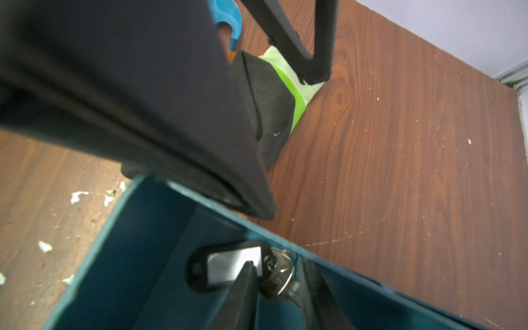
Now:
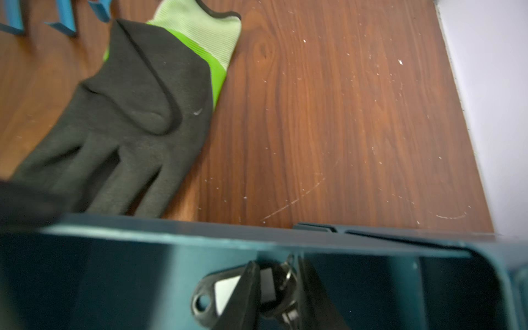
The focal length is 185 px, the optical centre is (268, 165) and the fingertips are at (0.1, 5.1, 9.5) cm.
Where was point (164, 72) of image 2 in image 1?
[259, 95]
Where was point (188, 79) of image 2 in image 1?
[275, 105]
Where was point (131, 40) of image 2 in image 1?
[245, 66]
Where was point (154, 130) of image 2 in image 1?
[242, 138]
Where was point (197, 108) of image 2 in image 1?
[276, 130]
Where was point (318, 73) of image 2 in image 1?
[384, 130]
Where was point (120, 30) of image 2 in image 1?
[241, 58]
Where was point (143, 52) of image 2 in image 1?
[250, 77]
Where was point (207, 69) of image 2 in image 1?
[293, 102]
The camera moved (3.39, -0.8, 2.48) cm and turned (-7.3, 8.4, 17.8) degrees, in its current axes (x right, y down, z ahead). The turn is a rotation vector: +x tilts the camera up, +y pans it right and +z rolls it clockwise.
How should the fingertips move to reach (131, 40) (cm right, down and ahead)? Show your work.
Match in image 1: (245, 66)
Lens distortion: small, but non-square pixels can throw off triangulation
Depth ~ 17.0 cm
Right of the camera ~ -12.7 cm
Down from the camera ~ -10.8 cm
From the fingertips = (right, down, depth) - fingertips = (-12.7, -10.8, 17.0) - (0.1, 5.1, 9.5) = (-12.8, -15.9, 7.5) cm
If I closed now, would that point be between the fingertips? no
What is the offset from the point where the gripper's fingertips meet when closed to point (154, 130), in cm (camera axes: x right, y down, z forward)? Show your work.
Match in image 1: (242, 138)
Lens distortion: small
With the camera's turn undone = (242, 138) rotated by (7.3, -8.4, -17.8) degrees = (202, 127)
Shift in x = 202 - 154 = 48 px
Pixels from centre = 202 - 268 = -66 px
Depth = (focal length * move right - pixels from centre * move ahead) / shift = (185 * 3.39 - (-66) * 2.48) / 48 = (627.15 - (-163.68)) / 48 = 790.83 / 48 = 16.5 cm
Right of the camera ~ -10.2 cm
Down from the camera ~ -2.9 cm
From the fingertips = (right, down, depth) - fingertips = (-10.2, -2.9, 16.5) - (0.1, 5.1, 9.5) = (-10.3, -8.0, 7.0) cm
If I closed now, would that point be between the fingertips? no
